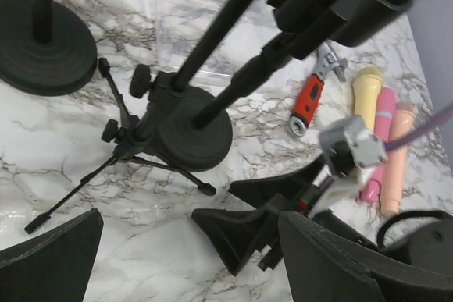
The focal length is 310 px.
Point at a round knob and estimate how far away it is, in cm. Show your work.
Position in the image: (141, 79)
Opposite edges: (136, 97), (146, 66)
Span in the image = √((146 − 136)² + (97 − 66)²) = 33 px
Real span ≈ 2.2 cm
Depth = focal length × real span ÷ span in the image = 310 × 2.2 ÷ 33 = 20.7 cm
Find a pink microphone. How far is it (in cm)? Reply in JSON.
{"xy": [386, 102], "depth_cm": 55.1}
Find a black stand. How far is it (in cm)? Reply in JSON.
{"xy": [33, 42], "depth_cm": 30.0}
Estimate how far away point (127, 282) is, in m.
0.30
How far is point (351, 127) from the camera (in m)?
0.22
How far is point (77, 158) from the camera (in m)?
0.31
